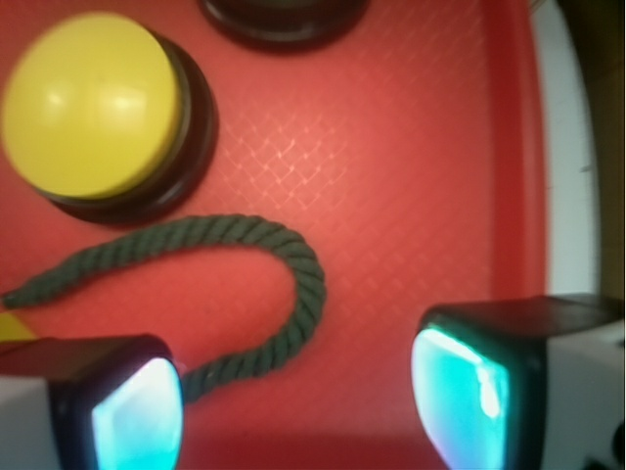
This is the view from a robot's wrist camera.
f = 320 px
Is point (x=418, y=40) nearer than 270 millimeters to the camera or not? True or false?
True
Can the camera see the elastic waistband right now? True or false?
False
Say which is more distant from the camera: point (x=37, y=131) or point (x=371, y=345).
Point (x=371, y=345)
